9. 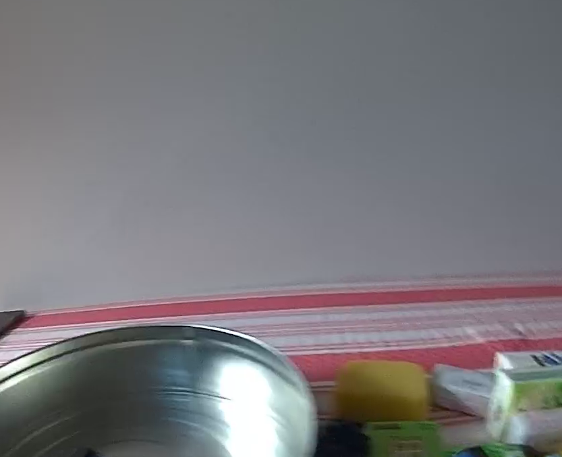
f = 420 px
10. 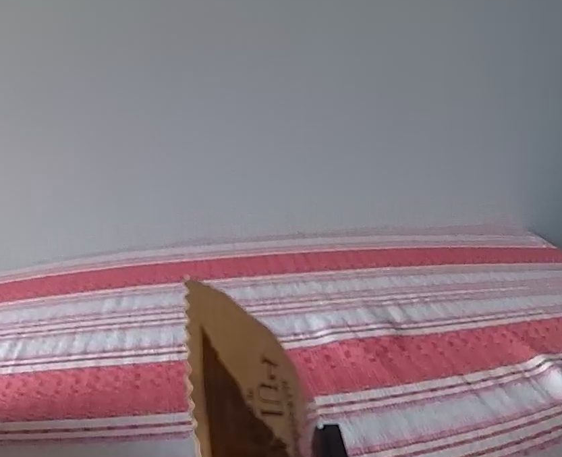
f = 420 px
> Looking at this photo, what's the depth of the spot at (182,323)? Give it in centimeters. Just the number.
29.5
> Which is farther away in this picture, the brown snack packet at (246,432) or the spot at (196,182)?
spot at (196,182)
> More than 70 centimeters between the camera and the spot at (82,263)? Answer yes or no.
no
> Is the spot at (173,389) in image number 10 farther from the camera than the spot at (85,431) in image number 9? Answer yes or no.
no
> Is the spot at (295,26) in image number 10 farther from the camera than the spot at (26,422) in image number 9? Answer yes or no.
yes
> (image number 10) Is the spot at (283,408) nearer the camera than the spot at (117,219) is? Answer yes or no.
yes
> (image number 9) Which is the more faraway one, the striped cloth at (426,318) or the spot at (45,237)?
spot at (45,237)
